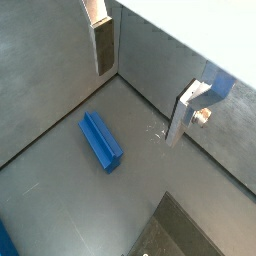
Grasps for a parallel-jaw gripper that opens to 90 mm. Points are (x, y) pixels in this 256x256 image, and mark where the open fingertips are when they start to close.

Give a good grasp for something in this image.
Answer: [[86, 154], [113, 132]]

